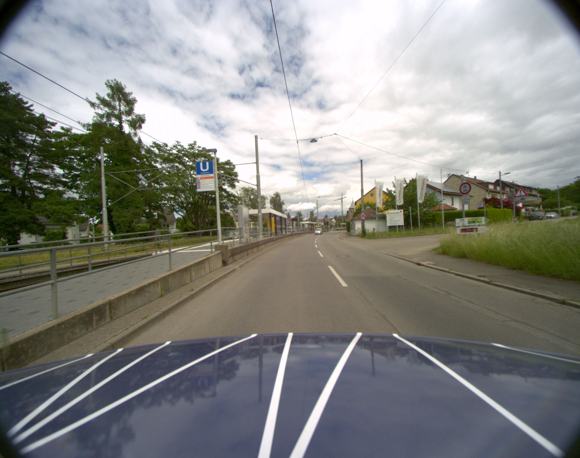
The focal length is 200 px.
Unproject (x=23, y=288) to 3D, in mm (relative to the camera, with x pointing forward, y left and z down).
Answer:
(7941, 10419, 2236)

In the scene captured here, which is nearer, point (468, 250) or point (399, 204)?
point (468, 250)

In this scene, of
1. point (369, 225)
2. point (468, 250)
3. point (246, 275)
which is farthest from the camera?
point (369, 225)

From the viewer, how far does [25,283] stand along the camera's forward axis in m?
8.40

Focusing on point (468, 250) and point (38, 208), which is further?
point (38, 208)

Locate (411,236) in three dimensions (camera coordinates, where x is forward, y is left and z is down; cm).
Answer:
(2111, -1252, 58)

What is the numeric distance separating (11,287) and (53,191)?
21737mm

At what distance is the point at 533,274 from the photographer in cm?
564

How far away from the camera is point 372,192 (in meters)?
54.5

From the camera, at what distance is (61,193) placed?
871 inches

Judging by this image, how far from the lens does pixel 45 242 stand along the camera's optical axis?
3614 centimetres

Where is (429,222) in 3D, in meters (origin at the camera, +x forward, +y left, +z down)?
(31.17, -21.25, -1.30)

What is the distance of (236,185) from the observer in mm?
38989

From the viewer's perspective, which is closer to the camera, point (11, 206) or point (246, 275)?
point (246, 275)

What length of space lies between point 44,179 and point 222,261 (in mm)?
29597

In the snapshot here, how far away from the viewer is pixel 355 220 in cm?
3267

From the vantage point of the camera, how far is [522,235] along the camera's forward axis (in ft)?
25.8

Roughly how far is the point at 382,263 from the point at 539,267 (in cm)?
461

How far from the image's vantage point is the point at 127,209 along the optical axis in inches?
858

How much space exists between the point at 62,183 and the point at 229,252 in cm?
2893

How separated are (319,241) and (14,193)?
32.4m

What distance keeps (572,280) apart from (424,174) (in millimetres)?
22261

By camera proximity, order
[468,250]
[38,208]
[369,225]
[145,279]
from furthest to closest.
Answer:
[369,225]
[38,208]
[468,250]
[145,279]
